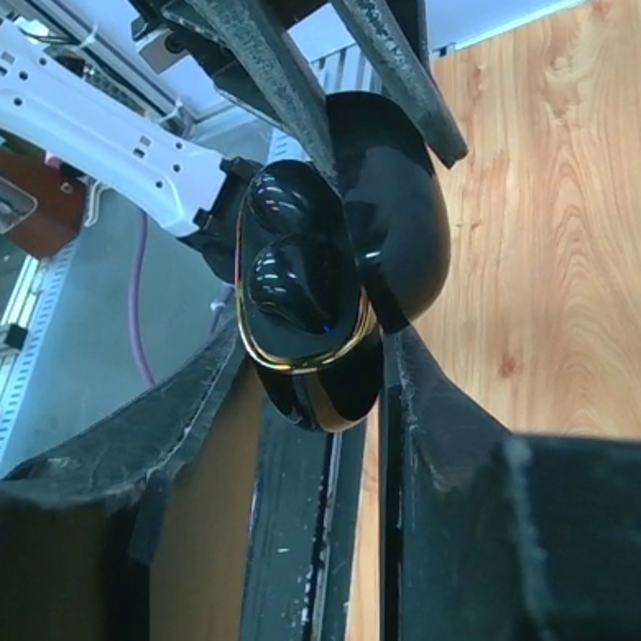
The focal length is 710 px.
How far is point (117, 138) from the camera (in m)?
0.51
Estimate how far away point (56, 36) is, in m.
0.78
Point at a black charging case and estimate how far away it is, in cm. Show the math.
Position in the image: (390, 237)
Opposite edges: (262, 380), (410, 125)
Size in pixels = √((410 − 262)² + (380 − 125)²) = 295 px
True size ≈ 5.0 cm
Distance = focal length × true size ÷ size in pixels = 710 × 5.0 ÷ 295 = 12.0 cm
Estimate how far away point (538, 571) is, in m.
0.03
